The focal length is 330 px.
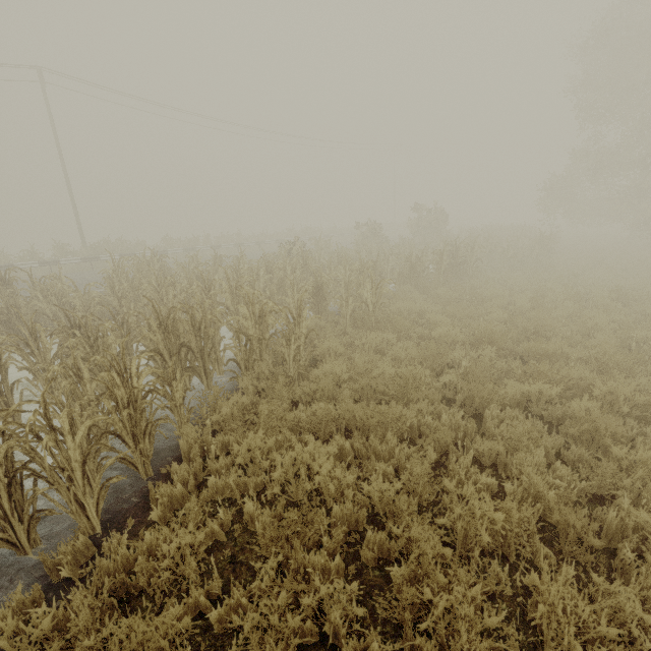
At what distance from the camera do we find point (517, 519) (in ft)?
11.0

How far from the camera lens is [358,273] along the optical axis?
10.9 m

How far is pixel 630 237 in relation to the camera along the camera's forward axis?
991 inches

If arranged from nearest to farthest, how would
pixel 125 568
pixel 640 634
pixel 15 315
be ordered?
pixel 640 634, pixel 125 568, pixel 15 315

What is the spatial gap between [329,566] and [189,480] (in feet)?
6.16

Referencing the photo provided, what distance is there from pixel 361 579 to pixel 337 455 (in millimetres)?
1505

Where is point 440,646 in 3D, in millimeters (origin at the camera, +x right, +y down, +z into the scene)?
(864, 2401, 2436)

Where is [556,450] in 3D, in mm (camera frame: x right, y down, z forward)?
(3085, 1661, 4340)

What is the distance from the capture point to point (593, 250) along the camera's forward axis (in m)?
21.0

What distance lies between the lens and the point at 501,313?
8562mm

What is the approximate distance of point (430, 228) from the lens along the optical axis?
23188 mm

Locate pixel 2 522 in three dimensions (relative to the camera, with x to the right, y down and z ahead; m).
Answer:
(-3.12, 1.90, 3.15)

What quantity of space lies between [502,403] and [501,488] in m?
1.55

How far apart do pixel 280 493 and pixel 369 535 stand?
3.51 feet

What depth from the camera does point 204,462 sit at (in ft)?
14.8

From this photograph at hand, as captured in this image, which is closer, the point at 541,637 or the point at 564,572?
the point at 541,637

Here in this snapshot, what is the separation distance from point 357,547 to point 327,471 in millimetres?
774

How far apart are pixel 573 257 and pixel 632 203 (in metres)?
8.63

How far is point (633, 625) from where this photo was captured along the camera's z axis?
2.35m

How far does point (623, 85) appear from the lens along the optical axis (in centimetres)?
2038

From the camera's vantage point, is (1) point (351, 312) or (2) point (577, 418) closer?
(2) point (577, 418)

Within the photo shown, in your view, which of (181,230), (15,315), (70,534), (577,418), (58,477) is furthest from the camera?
(181,230)
